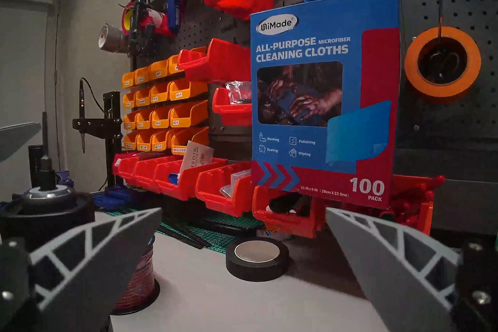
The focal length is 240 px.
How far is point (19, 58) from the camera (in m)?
1.731
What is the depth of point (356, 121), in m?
0.262
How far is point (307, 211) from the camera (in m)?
0.360
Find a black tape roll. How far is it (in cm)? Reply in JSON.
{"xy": [253, 259], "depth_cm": 39.8}
